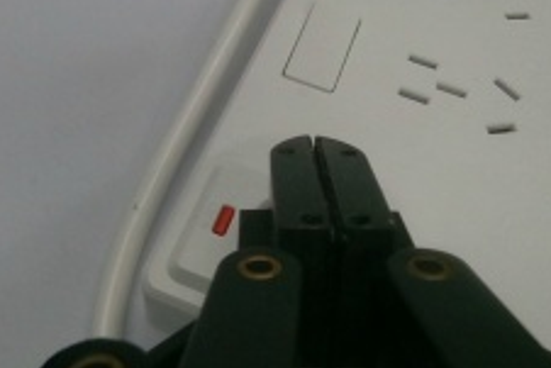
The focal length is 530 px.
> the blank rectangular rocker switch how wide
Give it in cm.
I'd put it at 1.4 cm.
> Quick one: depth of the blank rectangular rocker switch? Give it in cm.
Maybe 14.0 cm.
